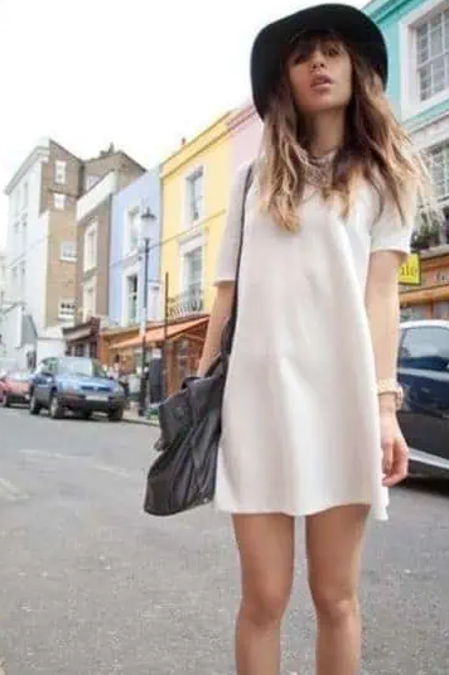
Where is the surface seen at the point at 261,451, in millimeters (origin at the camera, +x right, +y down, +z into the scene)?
(89, 272, 1617)

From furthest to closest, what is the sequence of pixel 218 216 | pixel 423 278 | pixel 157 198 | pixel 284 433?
pixel 157 198
pixel 218 216
pixel 423 278
pixel 284 433

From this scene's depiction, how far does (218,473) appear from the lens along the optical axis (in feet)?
5.42

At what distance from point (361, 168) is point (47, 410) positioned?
19134mm

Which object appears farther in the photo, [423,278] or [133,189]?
[133,189]

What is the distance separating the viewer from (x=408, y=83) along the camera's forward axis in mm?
14974

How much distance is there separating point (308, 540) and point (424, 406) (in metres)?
5.02

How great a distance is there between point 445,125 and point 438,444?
9650mm

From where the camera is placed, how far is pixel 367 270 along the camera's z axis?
1675 mm

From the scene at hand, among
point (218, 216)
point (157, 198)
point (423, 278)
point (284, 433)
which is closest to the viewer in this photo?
point (284, 433)

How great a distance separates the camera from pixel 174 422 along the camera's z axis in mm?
1662

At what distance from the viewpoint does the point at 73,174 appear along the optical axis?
131 ft

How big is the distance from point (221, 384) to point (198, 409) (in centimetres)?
9

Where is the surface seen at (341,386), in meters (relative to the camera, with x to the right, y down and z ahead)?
(0.28, 0.12, 1.61)

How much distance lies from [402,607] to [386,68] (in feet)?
8.08

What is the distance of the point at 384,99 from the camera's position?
1.79m

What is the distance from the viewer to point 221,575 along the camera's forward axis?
12.2ft

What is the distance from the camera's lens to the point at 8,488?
6513mm

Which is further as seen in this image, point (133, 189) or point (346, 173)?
point (133, 189)

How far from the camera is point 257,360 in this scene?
5.36ft

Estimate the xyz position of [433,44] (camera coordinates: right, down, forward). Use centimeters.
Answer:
(446, -624, 1470)

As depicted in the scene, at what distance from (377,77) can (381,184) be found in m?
0.33

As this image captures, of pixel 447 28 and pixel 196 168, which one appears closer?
pixel 447 28
